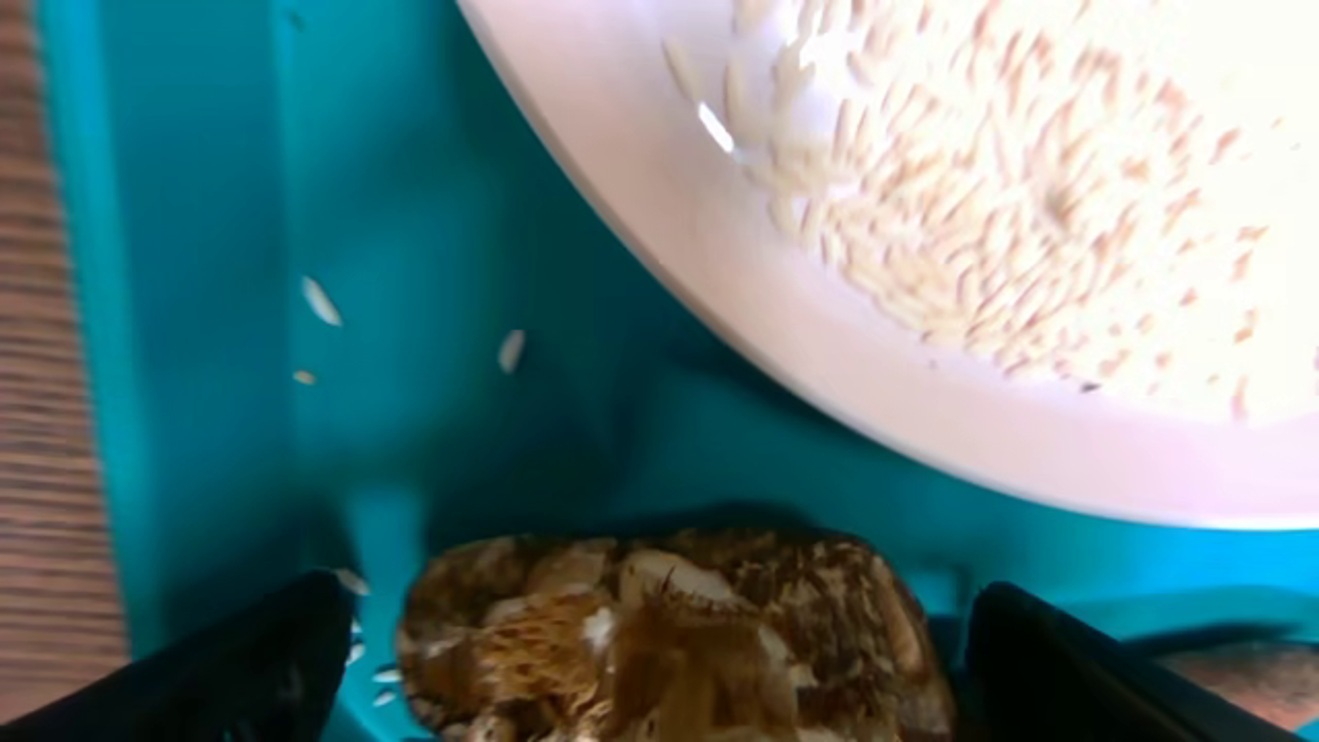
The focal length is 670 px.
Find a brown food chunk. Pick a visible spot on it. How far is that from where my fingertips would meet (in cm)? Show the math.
Where the fingertips would meet: at (654, 610), depth ~ 9.5 cm
Brown food chunk: at (658, 633), depth ~ 8.1 cm
Forward = object depth - fingertip depth = 8.1 - 9.5 = -1.4 cm
Right of the fingertips ~ 0.1 cm
Down from the fingertips ~ -0.2 cm
Straight-line distance = sqrt(forward**2 + right**2 + down**2) = sqrt((-1.4)**2 + 0.1**2 + (-0.2)**2) = 1.4 cm
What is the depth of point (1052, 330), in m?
0.083
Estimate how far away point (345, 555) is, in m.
0.097
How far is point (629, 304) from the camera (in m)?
0.087
